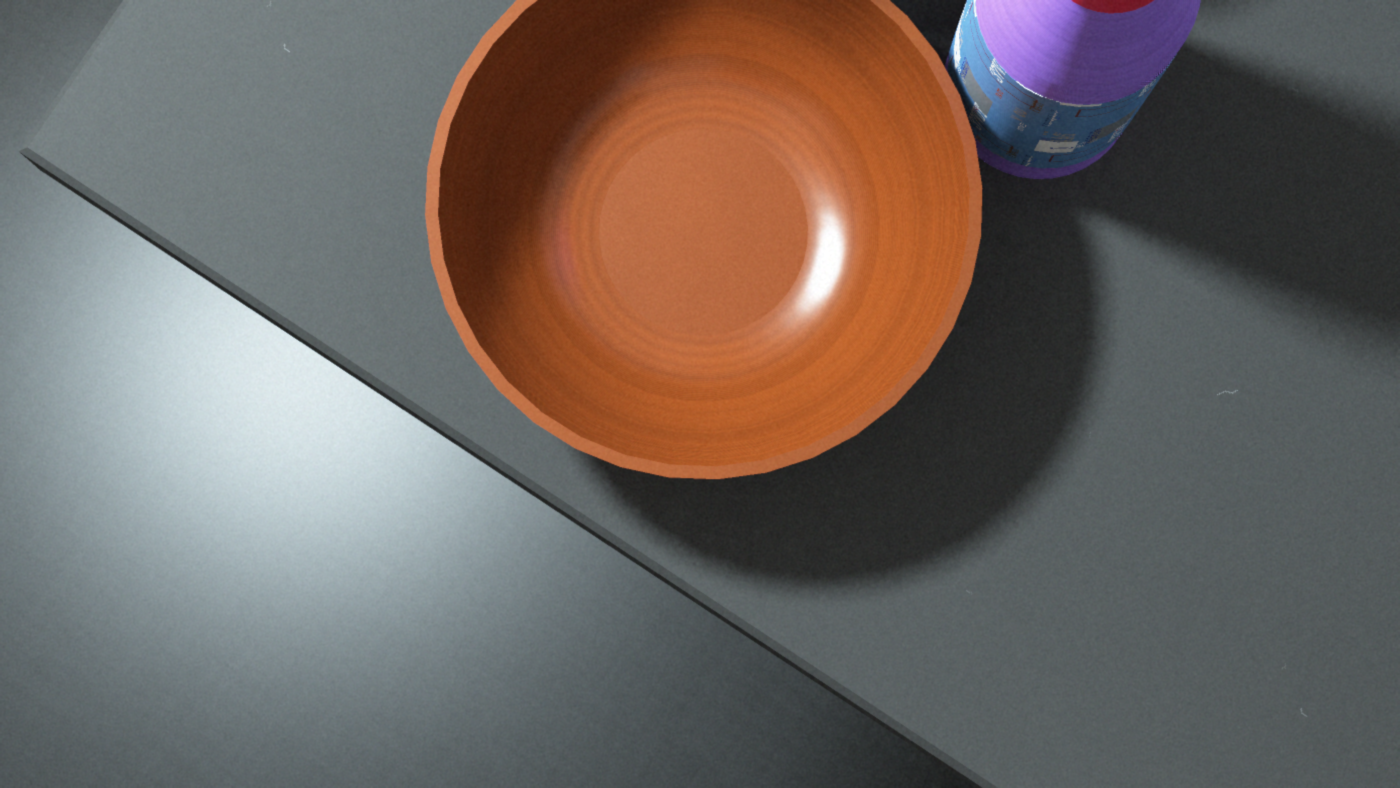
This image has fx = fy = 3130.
Could you estimate how far the bowl seen at (703, 223) is from the camera?
Answer: 0.779 m
Give me the range from the camera to the spot at pixel (401, 414).
Answer: 1.526 m
How far into the scene is the spot at pixel (712, 425), counting from the camera?
Answer: 0.758 m
What is the distance between the camera and the spot at pixel (1010, 201)?
Answer: 0.784 m
Does the spot at pixel (773, 17) or the spot at pixel (556, 518) sit farther from the camera?
Answer: the spot at pixel (556, 518)
